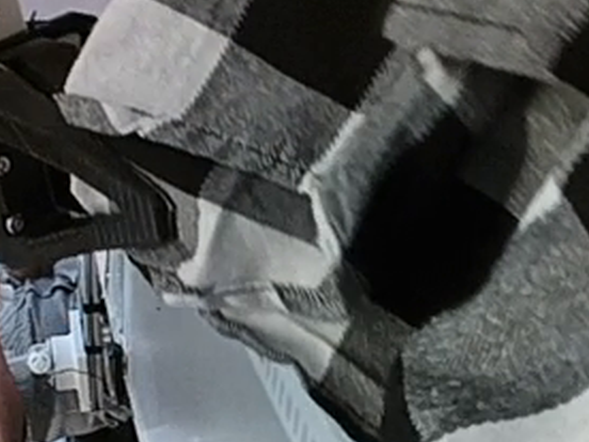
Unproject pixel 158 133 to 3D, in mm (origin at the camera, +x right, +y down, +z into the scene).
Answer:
(-36, -23, 190)

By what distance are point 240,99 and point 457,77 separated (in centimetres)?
5.4

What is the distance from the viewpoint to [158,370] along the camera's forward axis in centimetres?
72.1

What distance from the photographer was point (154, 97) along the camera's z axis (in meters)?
0.190

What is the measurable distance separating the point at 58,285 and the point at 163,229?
1382mm

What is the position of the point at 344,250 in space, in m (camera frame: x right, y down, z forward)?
(0.012, 0.007, 0.179)

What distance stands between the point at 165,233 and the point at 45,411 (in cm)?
136.4

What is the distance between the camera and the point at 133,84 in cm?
19.2

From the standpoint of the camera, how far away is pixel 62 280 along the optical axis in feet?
4.906

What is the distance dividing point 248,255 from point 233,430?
0.325 m

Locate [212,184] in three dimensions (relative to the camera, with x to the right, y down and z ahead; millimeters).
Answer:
(-21, -9, 188)

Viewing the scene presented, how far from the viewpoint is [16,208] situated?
228mm

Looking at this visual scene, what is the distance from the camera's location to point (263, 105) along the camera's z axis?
0.600ft

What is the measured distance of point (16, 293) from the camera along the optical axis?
4.694 ft

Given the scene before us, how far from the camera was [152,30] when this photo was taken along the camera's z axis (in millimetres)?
190

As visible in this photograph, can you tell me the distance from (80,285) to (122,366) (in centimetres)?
45.2

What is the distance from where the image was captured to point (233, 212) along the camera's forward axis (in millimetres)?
187
